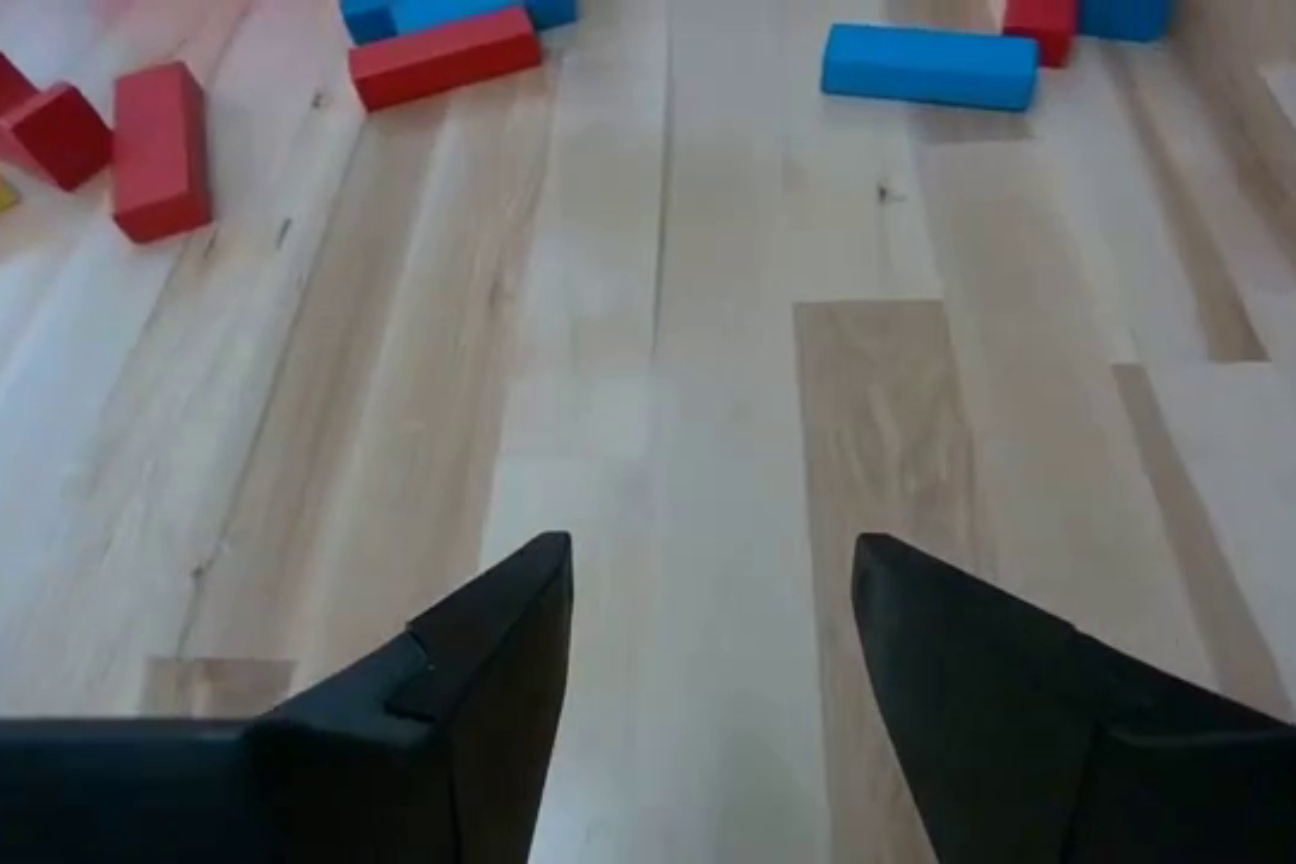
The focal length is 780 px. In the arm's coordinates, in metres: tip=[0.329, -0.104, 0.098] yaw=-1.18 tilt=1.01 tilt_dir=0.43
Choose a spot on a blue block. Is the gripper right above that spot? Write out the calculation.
Blue block: at (944, 68)
Where the gripper would land: (716, 754)
Error right in the picture ≈ 0.095 m
Error up in the picture ≈ 0.223 m
Picture right, in the arm's axes = (cos(yaw), sin(yaw)) = (cos(-1.18), sin(-1.18)) = (0.381, -0.925)
Picture up, in the arm's axes = (-sin(yaw), cos(yaw)) = (0.925, 0.381)
Move = error right · picture right + error up · picture up = 0.095 · (0.381, -0.925) + 0.223 · (0.925, 0.381) = (0.242, -0.003) m
Goal = tip + move = (0.329, -0.104) + (0.242, -0.003) = (0.571, -0.107) m
Length of the move = √(0.242² + (-0.003)²) = 0.242 m
Lined up (within 0.02 m)? 0.242 ≥ 0.02, so no
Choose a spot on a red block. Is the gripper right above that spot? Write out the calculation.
Red block: at (162, 190)
Where the gripper would land: (716, 754)
Error right in the picture ≈ -0.189 m
Error up in the picture ≈ 0.190 m
Picture right, in the arm's axes = (cos(yaw), sin(yaw)) = (cos(-1.18), sin(-1.18)) = (0.381, -0.925)
Picture up, in the arm's axes = (-sin(yaw), cos(yaw)) = (0.925, 0.381)
Move = error right · picture right + error up · picture up = -0.189 · (0.381, -0.925) + 0.190 · (0.925, 0.381) = (0.104, 0.247) m
Goal = tip + move = (0.329, -0.104) + (0.104, 0.247) = (0.433, 0.143) m
Length of the move = √(0.104² + 0.247²) = 0.268 m
Lined up (within 0.02 m)? 0.268 ≥ 0.02, so no
